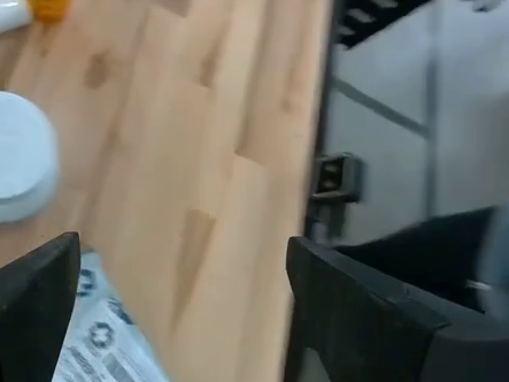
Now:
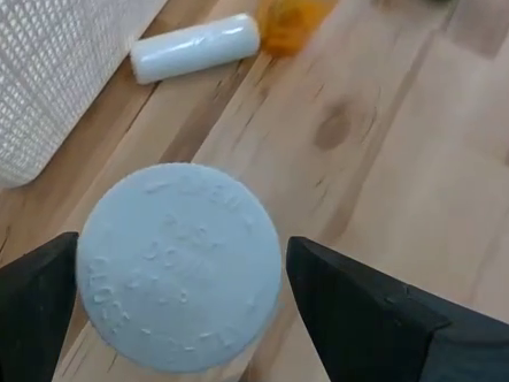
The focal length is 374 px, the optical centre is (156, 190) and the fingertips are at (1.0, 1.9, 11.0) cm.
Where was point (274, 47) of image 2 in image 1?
[44, 16]
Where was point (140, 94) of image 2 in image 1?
out of view
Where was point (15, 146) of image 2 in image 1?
out of view
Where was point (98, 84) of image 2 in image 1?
out of view
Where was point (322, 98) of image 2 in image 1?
[86, 52]
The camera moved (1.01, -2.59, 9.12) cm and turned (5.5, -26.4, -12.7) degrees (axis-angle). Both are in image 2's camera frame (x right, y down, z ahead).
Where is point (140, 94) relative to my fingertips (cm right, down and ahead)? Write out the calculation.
In image 1: out of view, so can't triangulate
Estimated depth ≈ 24.0 cm
Right of the camera = (x − centre x) × depth / focal length = (140 − 156) × 24.0 / 374 = -1.0 cm
Down from the camera = (y − centre y) × depth / focal length = (94 − 190) × 24.0 / 374 = -6.2 cm
Offset = (right, down, depth) − fingertips = (-1.0, -6.2, 24.0) − (1.0, 1.9, 11.0) = (-2.0, -8.1, 13.0) cm
Between the fingers? no
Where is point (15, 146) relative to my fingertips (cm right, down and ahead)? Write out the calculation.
In image 1: out of view, so can't triangulate
Estimated depth ≈ 17.5 cm
Right of the camera = (x − centre x) × depth / focal length = (15 − 156) × 17.5 / 374 = -6.6 cm
Down from the camera = (y − centre y) × depth / focal length = (146 − 190) × 17.5 / 374 = -2.1 cm
Offset = (right, down, depth) − fingertips = (-6.6, -2.1, 17.5) − (1.0, 1.9, 11.0) = (-7.6, -4.0, 6.5) cm
Between the fingers? no
